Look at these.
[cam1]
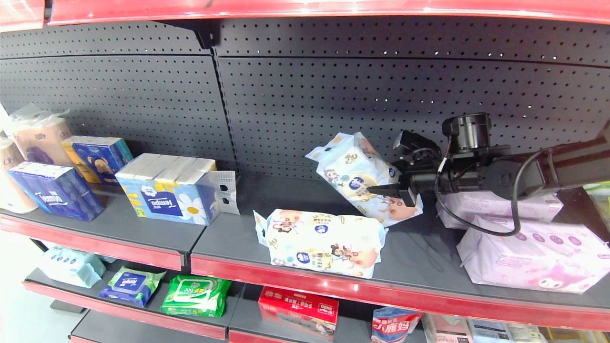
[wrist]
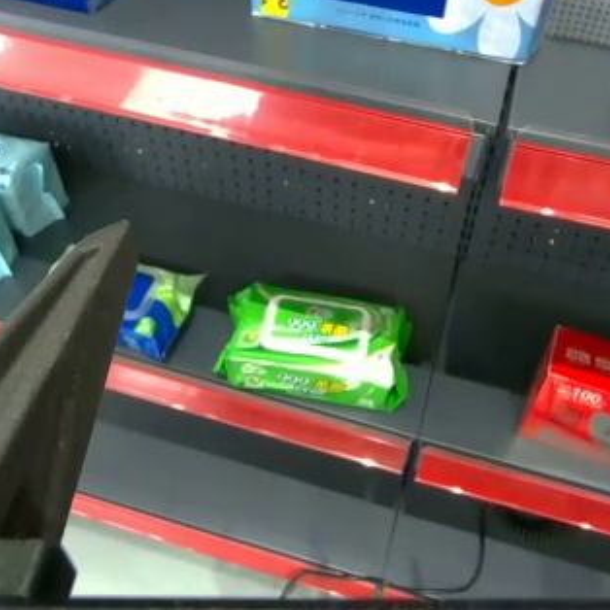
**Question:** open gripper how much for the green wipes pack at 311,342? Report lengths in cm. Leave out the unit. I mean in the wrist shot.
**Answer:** 11.0

